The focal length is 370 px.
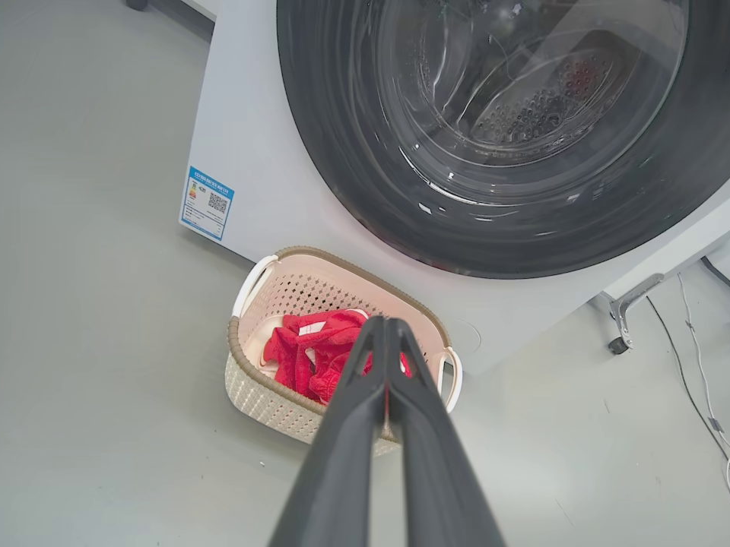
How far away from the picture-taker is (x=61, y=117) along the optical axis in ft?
2.117

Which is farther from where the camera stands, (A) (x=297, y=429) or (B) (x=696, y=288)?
(B) (x=696, y=288)

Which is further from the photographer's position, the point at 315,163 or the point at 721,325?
the point at 721,325

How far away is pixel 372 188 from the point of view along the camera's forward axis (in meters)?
0.436

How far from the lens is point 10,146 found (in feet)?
1.863

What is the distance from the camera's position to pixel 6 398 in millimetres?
386

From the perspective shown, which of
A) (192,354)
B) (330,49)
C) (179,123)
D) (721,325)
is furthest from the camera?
(721,325)

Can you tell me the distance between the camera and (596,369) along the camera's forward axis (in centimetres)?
97.1

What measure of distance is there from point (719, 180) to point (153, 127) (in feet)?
2.855

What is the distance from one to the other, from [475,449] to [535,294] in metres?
0.282

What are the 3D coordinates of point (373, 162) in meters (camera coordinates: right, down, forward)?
(0.011, -0.125, 0.424)

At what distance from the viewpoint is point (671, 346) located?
1.358 m

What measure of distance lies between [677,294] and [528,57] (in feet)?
6.724

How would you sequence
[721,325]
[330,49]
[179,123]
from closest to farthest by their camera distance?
[330,49] < [179,123] < [721,325]

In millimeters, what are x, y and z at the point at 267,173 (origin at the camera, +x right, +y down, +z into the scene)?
(-125, -129, 495)

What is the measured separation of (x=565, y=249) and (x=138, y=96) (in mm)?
846

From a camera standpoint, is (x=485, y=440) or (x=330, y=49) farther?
(x=485, y=440)

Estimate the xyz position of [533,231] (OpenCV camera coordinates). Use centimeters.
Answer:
(19.4, -4.8, 41.8)

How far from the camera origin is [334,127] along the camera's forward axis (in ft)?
1.334

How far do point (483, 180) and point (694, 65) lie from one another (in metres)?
0.225

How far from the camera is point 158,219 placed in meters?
0.609

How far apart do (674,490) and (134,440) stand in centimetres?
109.2

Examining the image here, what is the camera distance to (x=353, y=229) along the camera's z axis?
516 millimetres
